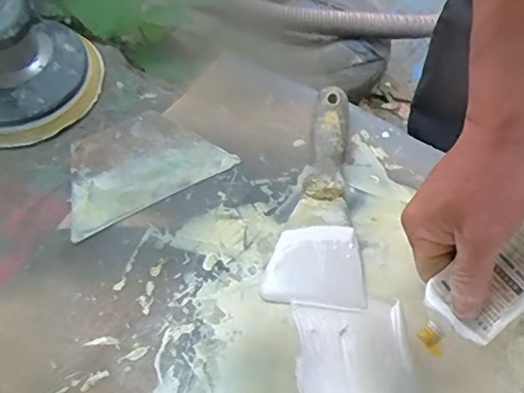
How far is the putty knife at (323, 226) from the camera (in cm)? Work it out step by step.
Edge pixels: (321, 90), (345, 310)
Actual size parallel to the image plane ≈ 17.9 cm
Size in the image = √((345 − 321)² + (310 − 90)²) = 221 px
Focal length ≈ 560 px
Depth = focal length × actual size ÷ size in the image = 560 × 17.9 ÷ 221 = 45.4 cm
